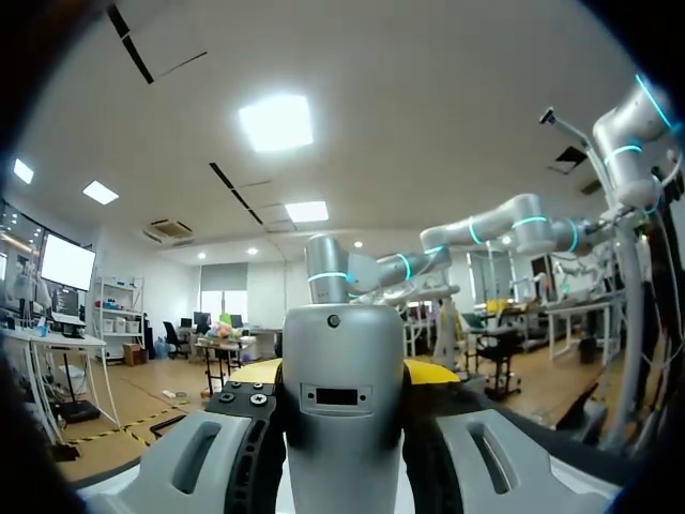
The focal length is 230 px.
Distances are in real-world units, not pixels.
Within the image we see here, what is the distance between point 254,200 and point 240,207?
299 millimetres

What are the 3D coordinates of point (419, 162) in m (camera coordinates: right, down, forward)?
(0.835, -1.203, 2.378)

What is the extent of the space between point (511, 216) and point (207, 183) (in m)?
2.997

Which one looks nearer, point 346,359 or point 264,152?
point 346,359

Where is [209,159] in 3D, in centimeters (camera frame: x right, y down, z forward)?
(-149.0, -113.8, 191.3)

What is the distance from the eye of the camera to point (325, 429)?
0.066 m

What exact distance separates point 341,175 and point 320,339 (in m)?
2.753

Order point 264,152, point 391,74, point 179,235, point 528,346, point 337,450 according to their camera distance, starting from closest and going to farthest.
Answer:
point 337,450, point 391,74, point 264,152, point 528,346, point 179,235

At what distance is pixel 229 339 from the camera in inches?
76.90

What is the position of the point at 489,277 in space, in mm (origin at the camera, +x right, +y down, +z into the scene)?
(3091, 286, 4252)

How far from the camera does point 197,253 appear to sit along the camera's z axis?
13.959 ft

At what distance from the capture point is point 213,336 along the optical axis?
75.18 inches

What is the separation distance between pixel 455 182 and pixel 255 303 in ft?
15.005

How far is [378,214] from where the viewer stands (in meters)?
3.686

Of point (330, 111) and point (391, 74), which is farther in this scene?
point (330, 111)

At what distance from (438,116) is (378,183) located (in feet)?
4.230

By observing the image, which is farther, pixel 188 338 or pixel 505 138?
pixel 188 338

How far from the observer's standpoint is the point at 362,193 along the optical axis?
3046mm

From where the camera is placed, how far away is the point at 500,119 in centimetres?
151.8

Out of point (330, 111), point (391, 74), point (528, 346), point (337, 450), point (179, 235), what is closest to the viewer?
point (337, 450)

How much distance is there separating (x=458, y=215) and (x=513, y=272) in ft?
6.879

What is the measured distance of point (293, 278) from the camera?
16.254ft

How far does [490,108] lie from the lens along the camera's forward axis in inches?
55.93
